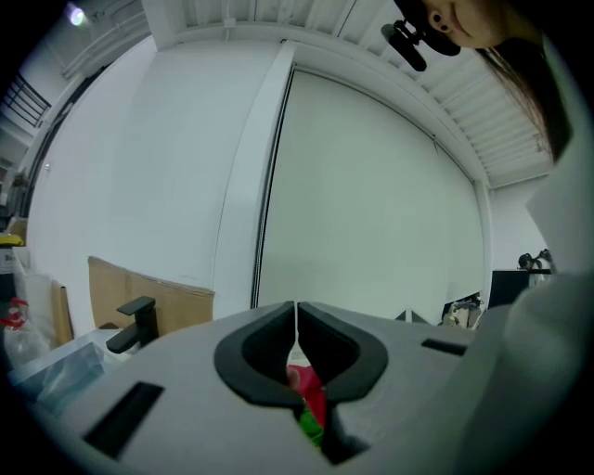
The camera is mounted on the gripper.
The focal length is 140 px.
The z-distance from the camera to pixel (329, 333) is 71 mm.
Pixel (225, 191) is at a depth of 386 mm.
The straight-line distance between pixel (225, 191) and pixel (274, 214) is 253 mm.
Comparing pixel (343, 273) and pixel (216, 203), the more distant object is pixel (343, 273).
